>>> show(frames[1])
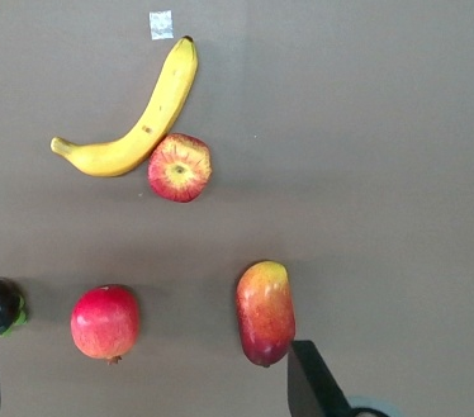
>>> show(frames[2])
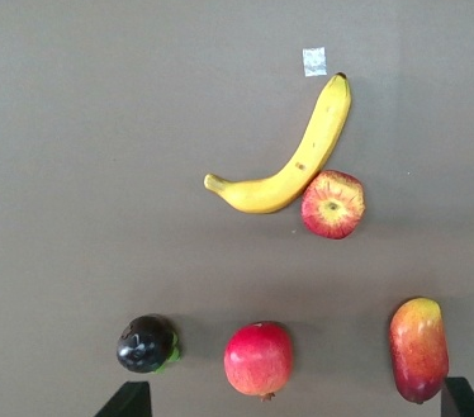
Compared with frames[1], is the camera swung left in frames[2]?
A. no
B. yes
B
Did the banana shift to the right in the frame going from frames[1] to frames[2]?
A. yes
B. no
A
